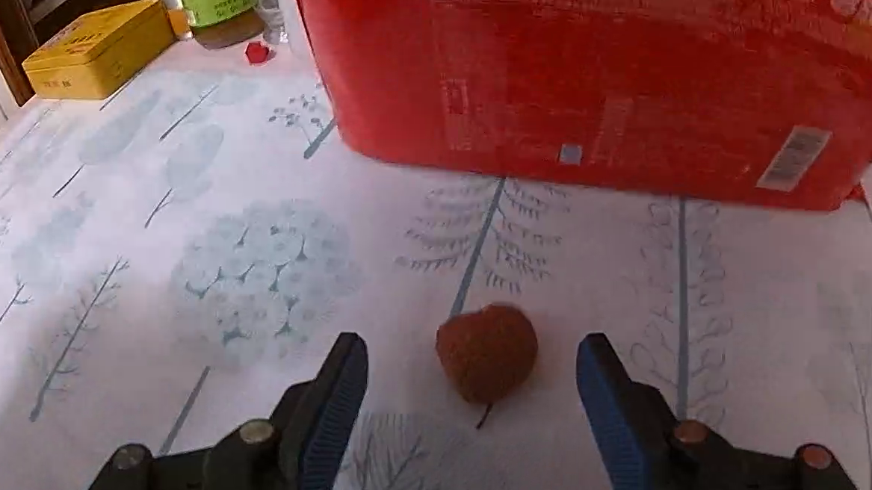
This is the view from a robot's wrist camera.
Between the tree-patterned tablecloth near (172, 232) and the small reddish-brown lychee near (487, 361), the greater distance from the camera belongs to the tree-patterned tablecloth.
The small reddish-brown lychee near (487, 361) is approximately 30mm in width.
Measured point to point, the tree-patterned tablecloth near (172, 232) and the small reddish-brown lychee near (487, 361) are 167mm apart.
